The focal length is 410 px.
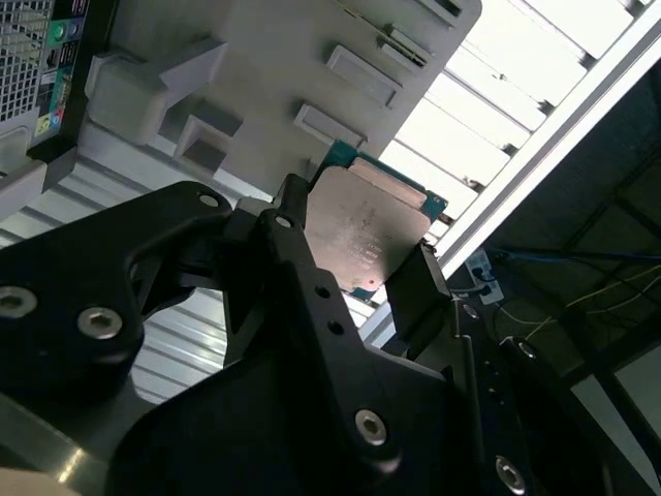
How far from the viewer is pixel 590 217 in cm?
124.5

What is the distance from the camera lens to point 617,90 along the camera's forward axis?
306mm

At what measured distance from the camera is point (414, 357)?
12.0 centimetres

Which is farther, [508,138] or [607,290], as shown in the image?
[607,290]

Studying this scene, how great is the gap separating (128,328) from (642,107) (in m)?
1.386

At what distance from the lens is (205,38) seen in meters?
0.292

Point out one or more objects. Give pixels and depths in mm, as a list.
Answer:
- cpu (367, 233): 142 mm

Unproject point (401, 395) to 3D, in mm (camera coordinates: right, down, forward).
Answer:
(14, 29, 80)

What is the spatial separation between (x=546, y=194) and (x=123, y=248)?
4.382 ft

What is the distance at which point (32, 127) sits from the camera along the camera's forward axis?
283 mm

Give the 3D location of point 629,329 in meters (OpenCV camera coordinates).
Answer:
(1.112, 0.308, 1.495)

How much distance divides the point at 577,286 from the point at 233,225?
1558 millimetres

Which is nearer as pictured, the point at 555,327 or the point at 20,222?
the point at 20,222

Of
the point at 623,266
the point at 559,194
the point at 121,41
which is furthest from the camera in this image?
the point at 623,266

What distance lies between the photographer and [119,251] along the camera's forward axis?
75 millimetres

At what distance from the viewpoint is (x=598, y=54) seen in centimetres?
29.6

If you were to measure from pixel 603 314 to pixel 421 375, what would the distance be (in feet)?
5.563

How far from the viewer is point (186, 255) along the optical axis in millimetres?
98
